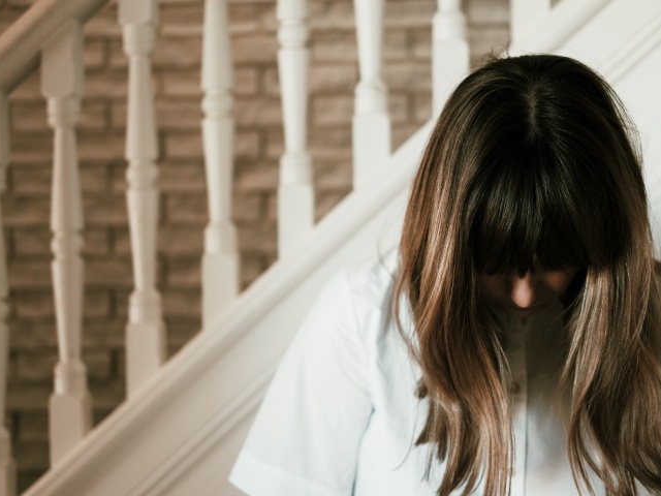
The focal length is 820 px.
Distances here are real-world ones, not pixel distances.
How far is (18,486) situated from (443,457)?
5.93ft

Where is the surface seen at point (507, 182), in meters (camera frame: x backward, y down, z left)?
(-0.90, -0.07, -0.19)

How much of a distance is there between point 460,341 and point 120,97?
5.47 feet

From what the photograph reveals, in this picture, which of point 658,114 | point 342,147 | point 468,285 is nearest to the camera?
point 468,285

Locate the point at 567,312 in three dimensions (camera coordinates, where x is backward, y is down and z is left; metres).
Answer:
(-1.15, 0.09, -0.33)

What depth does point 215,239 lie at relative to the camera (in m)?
1.42

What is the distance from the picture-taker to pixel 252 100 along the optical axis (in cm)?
234

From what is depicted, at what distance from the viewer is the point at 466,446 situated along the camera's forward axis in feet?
3.57

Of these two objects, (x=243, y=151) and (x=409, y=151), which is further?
(x=243, y=151)

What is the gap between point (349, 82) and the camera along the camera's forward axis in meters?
2.30

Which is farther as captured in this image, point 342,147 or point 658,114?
point 342,147

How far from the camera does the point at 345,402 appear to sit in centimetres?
118

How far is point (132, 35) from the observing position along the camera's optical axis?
1387 millimetres

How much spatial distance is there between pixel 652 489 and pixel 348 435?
0.42m

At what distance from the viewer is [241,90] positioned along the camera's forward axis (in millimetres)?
2345

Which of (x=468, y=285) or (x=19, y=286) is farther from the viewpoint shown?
(x=19, y=286)

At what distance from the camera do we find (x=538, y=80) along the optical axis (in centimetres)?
95

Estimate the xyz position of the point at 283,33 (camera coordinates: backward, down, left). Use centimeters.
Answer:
(-136, -35, 8)

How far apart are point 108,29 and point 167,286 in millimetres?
760

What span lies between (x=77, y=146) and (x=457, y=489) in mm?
1707

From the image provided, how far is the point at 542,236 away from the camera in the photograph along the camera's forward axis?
910mm

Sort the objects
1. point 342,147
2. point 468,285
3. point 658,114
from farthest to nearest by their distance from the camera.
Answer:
point 342,147 → point 658,114 → point 468,285

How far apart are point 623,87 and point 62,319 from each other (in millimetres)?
1017
